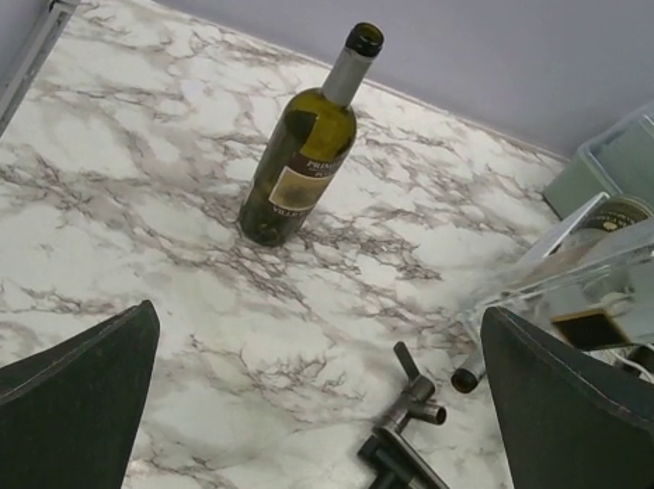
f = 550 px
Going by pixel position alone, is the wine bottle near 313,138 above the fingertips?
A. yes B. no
A
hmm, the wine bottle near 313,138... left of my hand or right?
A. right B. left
B
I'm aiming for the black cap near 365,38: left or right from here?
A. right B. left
A
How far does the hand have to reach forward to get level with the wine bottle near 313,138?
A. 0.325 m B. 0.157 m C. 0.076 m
A
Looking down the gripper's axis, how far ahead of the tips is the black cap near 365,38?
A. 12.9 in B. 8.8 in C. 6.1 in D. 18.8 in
A
